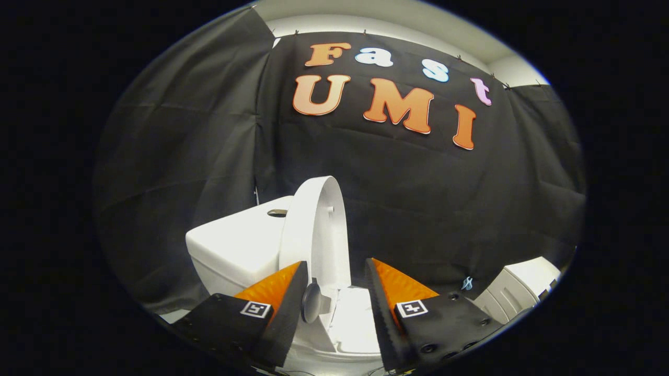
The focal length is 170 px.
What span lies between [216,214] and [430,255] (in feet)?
4.66

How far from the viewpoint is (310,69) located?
0.90 metres

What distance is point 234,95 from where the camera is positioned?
0.74 meters

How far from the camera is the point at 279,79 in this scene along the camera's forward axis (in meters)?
0.95

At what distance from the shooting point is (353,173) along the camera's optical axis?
99.7 centimetres

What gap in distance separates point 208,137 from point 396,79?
121.4cm

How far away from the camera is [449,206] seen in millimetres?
940

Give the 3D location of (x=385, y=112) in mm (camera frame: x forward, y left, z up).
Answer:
(889, -275, 572)

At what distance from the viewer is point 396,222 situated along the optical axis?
1.01 meters

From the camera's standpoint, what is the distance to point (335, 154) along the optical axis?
3.249 feet

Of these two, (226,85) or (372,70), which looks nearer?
(226,85)

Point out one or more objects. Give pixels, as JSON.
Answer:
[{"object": "lid", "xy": [316, 230]}]

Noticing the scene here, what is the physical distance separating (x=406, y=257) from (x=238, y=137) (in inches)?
55.83

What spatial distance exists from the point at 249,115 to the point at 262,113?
10.9cm

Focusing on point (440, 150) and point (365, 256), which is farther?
point (365, 256)

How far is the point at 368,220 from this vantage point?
1033 mm

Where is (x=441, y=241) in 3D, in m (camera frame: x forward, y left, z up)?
(0.987, -0.698, -0.365)

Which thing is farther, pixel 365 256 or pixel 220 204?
pixel 365 256
